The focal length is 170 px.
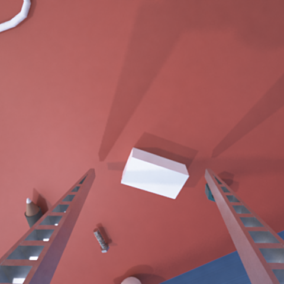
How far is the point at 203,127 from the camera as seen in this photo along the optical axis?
146mm

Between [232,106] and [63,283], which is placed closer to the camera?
[232,106]

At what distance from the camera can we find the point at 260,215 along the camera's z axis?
0.19 metres

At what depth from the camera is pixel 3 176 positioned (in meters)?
0.17

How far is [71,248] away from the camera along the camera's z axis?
0.22 m

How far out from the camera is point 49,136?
152 millimetres

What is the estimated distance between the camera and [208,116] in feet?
0.46

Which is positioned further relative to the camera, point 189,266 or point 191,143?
point 189,266

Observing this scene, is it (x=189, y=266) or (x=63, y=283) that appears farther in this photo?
(x=63, y=283)

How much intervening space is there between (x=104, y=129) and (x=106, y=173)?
0.05 metres

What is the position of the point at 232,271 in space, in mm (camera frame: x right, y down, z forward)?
(138, 196, 262)

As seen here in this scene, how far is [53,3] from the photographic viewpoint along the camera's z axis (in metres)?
0.11

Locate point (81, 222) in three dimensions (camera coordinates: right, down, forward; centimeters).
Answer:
(-6.9, 9.2, 20.1)

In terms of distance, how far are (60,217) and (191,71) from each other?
5.12 inches

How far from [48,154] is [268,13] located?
19.7 centimetres

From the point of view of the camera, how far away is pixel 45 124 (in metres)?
0.15

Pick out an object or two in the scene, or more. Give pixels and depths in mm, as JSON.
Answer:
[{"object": "bolt", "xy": [101, 240], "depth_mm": 204}, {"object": "block", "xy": [154, 173], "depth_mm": 148}]

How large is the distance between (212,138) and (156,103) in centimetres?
5.9
